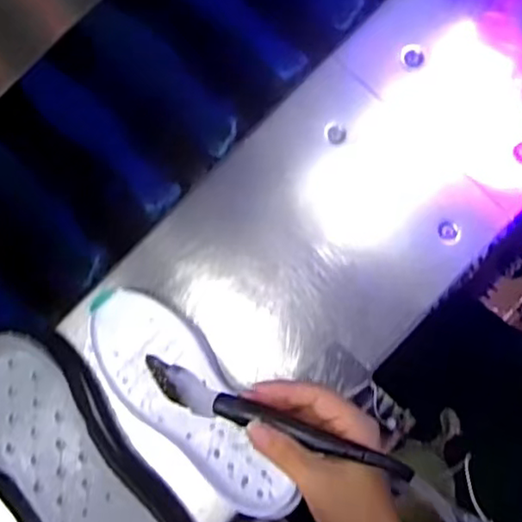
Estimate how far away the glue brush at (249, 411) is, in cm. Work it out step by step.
Edge pixels: (150, 372), (409, 482)
True span parallel to the image plane ≈ 16.5 cm
Apparent span = √((409 - 150)² + (482 - 372)²) = 281 px
Focal length ≈ 670 px
Depth = focal length · true span / apparent span = 670 · 16.5 / 281 = 39.3 cm
